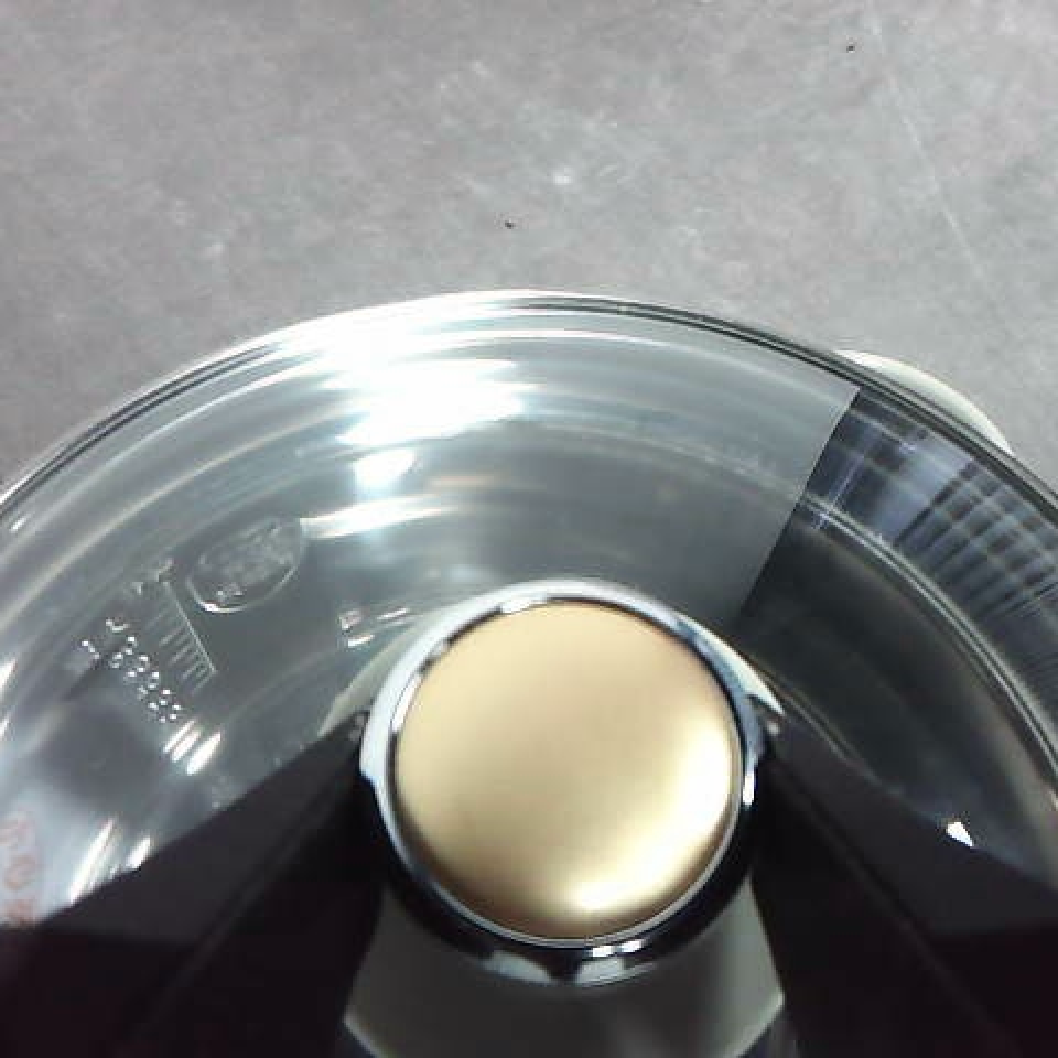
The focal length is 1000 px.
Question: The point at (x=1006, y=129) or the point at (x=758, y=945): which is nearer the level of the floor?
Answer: the point at (x=1006, y=129)

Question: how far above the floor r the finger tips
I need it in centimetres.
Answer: approx. 17.5 cm

